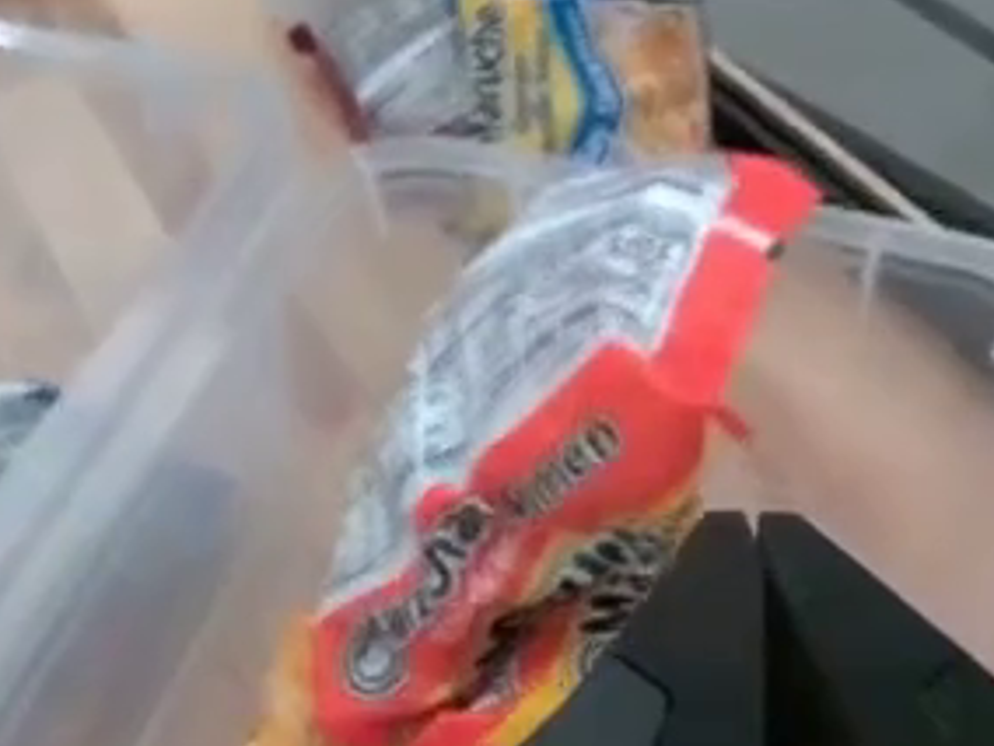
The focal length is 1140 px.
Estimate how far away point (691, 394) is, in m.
0.175
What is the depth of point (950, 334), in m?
0.273
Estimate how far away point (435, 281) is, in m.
0.292
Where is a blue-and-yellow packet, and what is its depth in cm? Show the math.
Location: (586, 54)
Edge pixels: (464, 45), (707, 97)
Apparent size = √((707 − 464)² + (97 − 45)²) = 249 px
Physical size ≈ 10.3 cm
Distance from the camera = focal length × physical size ÷ apparent size = 1140 × 10.3 ÷ 249 = 47.2 cm
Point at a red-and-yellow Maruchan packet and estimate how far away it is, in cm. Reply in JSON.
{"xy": [523, 509], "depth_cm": 20.1}
